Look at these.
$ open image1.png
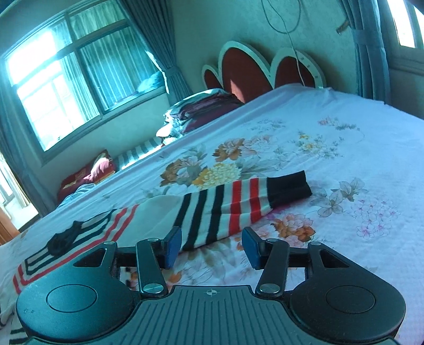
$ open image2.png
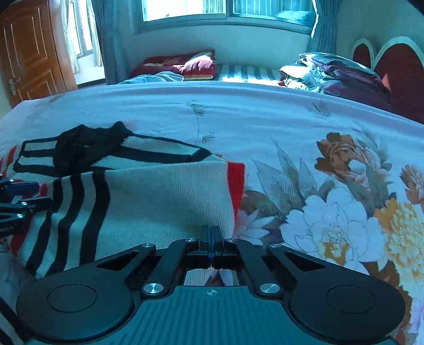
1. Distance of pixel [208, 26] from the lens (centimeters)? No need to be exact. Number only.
130
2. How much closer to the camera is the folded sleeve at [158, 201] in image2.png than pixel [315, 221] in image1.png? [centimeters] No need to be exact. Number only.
9
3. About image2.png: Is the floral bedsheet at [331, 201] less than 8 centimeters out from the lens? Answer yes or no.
no
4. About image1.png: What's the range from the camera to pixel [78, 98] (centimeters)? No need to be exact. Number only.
161
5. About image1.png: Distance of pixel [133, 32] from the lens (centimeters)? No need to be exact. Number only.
155
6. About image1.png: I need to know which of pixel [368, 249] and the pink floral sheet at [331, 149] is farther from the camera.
pink floral sheet at [331, 149]
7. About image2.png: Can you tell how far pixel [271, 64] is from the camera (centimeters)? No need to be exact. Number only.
147
